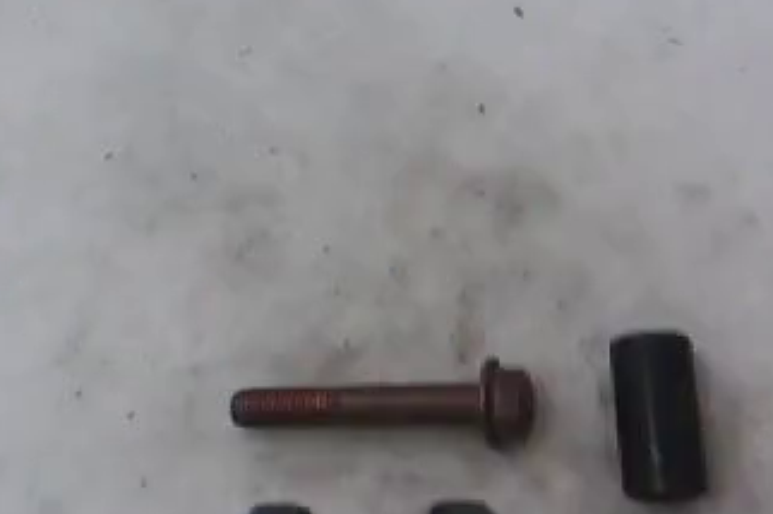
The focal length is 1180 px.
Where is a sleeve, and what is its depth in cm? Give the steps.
Pixel: (656, 419)
Endpoints: (650, 333), (666, 503)
Span in the image = √((666 - 650)² + (503 - 333)²) = 171 px
True span ≈ 3.9 cm
Distance from the camera = focal length · true span / span in the image = 1180 · 3.9 / 171 = 26.9 cm
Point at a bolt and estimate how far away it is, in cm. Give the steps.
Pixel: (382, 404)
Endpoints: (295, 386), (536, 406)
Span in the image = √((536 - 295)² + (406 - 386)²) = 242 px
True span ≈ 6.3 cm
Distance from the camera = focal length · true span / span in the image = 1180 · 6.3 / 242 = 30.7 cm
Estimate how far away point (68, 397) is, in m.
0.334
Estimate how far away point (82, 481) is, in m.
0.324
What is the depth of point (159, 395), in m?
0.326
